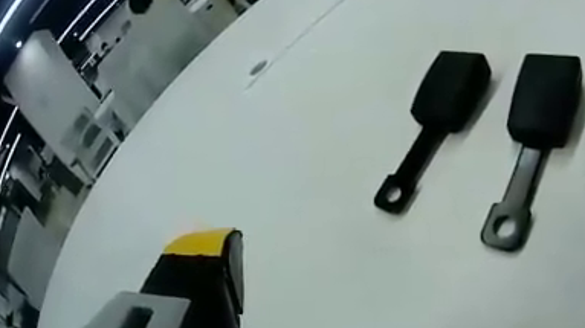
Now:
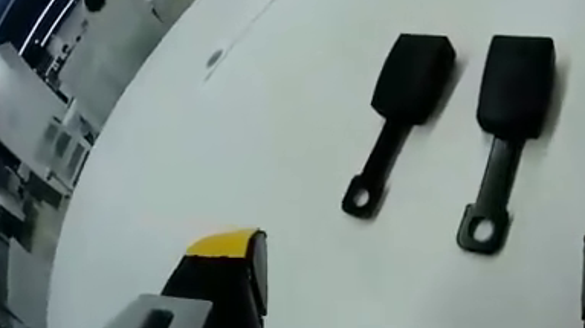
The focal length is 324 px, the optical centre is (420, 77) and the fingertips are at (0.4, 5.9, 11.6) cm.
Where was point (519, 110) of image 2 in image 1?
[546, 121]
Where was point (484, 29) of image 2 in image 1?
[518, 48]
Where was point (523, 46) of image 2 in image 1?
[552, 64]
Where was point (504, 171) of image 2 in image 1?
[530, 176]
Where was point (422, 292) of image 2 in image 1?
[444, 285]
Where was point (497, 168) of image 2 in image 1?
[523, 173]
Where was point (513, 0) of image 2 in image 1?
[547, 26]
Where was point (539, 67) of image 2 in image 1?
[567, 83]
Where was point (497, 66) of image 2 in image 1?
[528, 81]
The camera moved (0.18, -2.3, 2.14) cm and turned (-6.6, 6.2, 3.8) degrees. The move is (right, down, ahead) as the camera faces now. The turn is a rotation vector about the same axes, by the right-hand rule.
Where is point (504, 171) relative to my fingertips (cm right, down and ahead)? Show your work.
Same point in image 1: (530, 176)
Lens distortion: small
Without the rotation = (530, 176) rotated by (6.6, -6.2, -3.8) degrees = (495, 128)
Shift in y = 128 - 171 = -43 px
Pixels from centre = 128 - 77 = 51 px
Depth = (focal length * move down - pixels from centre * move ahead) / shift = (324 * (-2.3) - 51 * 2.14) / (-43) = (-745.2 - 109.14) / (-43) = -854.34 / (-43) = 19.9 cm
Right of the camera ~ 5.5 cm
Down from the camera ~ 6.1 cm
Offset = (right, down, depth) - fingertips = (5.5, 6.1, 19.9) - (0.4, 5.9, 11.6) = (5.1, 0.2, 8.3) cm
Between the fingers? no
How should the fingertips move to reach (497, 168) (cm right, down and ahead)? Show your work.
Same point in image 1: (523, 173)
Lens distortion: small
Without the rotation = (523, 173) rotated by (6.6, -6.2, -3.8) degrees = (488, 126)
Shift in y = 126 - 168 = -42 px
Pixels from centre = 126 - 77 = 49 px
Depth = (focal length * move down - pixels from centre * move ahead) / shift = (324 * (-2.3) - 49 * 2.14) / (-42) = (-745.2 - 104.86) / (-42) = -850.06 / (-42) = 20.2 cm
Right of the camera ~ 5.0 cm
Down from the camera ~ 6.0 cm
Offset = (right, down, depth) - fingertips = (5.0, 6.0, 20.2) - (0.4, 5.9, 11.6) = (4.6, 0.1, 8.6) cm
Between the fingers? no
